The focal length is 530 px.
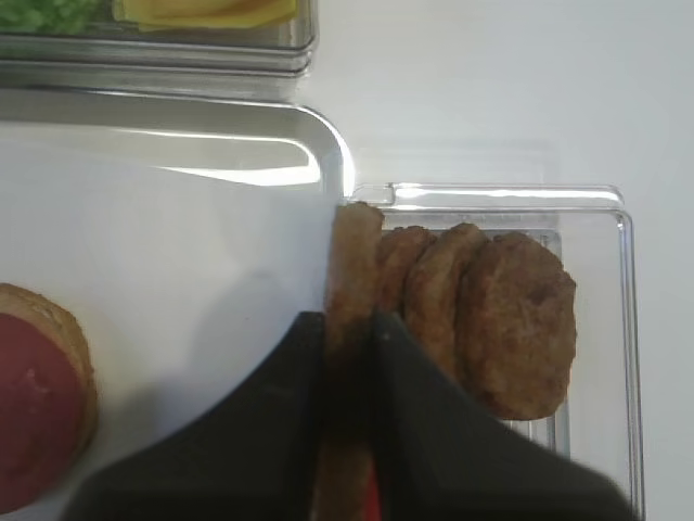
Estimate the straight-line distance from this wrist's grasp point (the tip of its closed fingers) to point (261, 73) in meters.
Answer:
0.15

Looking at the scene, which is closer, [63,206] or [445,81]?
[63,206]

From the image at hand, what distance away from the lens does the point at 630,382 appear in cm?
30.0

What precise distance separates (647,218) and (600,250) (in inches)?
1.44

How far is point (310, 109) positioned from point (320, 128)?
0.01m

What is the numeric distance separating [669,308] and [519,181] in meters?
0.12

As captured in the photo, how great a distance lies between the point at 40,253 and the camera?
251 mm

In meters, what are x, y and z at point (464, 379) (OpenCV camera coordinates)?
(0.049, 0.058, 0.226)

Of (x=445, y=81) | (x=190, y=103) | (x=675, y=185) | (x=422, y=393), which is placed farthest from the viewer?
(x=675, y=185)

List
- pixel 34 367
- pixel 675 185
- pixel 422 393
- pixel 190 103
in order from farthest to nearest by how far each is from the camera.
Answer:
pixel 675 185, pixel 190 103, pixel 34 367, pixel 422 393

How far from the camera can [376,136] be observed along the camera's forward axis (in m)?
0.28

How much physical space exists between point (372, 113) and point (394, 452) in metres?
0.23

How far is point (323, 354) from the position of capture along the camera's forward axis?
0.347ft

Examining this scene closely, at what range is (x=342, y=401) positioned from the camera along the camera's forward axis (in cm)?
11.2

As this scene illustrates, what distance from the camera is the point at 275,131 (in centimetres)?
27.0

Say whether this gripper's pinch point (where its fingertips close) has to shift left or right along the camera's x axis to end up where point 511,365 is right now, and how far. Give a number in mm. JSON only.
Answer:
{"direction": "right", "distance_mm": 68}

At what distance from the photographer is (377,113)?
0.28m

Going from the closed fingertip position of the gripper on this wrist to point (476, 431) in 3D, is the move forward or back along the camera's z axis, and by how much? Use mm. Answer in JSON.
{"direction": "back", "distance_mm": 52}

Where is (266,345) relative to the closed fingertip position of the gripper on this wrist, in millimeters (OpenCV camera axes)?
(-41, 26, 142)

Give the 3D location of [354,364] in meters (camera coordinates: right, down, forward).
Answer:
(0.001, 0.025, 0.112)

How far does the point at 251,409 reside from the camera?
0.250 feet

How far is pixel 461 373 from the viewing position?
0.23 metres

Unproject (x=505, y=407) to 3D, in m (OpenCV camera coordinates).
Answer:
(0.068, 0.071, 0.232)

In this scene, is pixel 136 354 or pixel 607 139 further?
pixel 607 139

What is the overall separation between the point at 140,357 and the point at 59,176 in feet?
0.31

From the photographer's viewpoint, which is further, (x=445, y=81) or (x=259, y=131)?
(x=445, y=81)

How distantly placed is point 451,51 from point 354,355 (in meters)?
0.23
